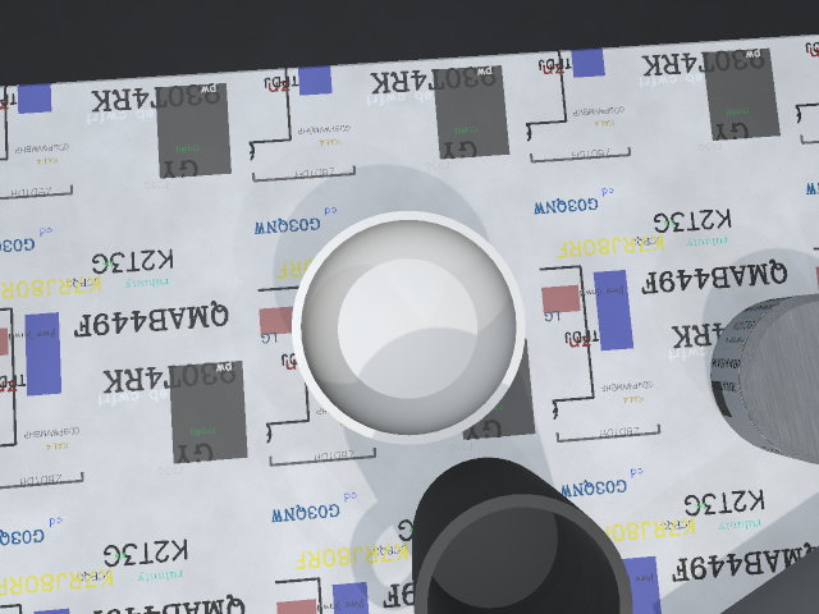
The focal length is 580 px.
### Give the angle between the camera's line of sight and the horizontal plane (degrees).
86

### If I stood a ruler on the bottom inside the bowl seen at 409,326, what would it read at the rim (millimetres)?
28

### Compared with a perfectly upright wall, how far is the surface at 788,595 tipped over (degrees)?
0

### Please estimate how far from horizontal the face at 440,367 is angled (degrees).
0

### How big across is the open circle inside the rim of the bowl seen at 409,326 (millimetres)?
105

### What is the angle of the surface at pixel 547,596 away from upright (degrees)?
2

